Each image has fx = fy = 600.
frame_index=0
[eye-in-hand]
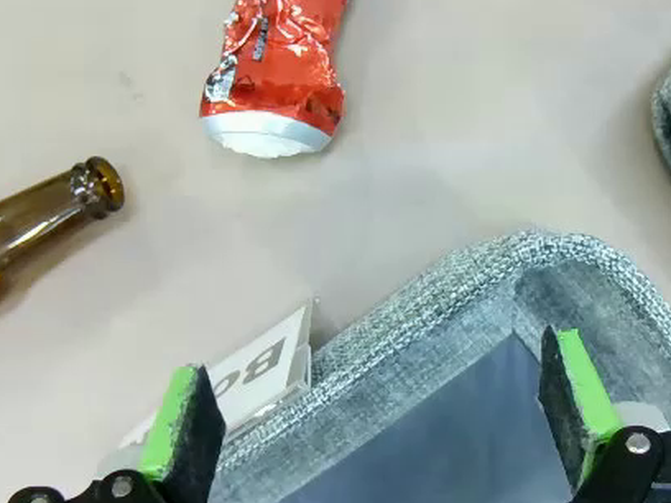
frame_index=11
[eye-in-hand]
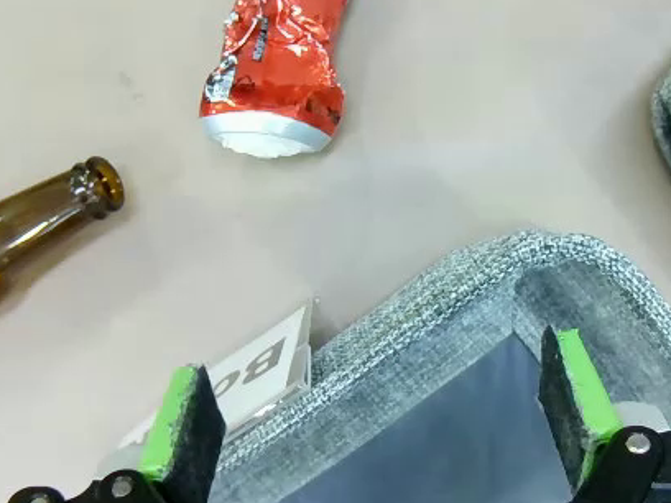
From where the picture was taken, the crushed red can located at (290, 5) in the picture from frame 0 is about 221 mm away.
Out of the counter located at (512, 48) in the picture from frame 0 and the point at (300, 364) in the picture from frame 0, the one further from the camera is the counter located at (512, 48) in the picture from frame 0.
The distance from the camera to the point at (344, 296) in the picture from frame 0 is 258 mm.
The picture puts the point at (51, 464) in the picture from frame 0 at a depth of 287 mm.
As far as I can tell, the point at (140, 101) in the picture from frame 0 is 278 mm from the camera.
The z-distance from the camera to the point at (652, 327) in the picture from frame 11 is 161 mm.
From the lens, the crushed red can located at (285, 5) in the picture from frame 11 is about 220 mm away.
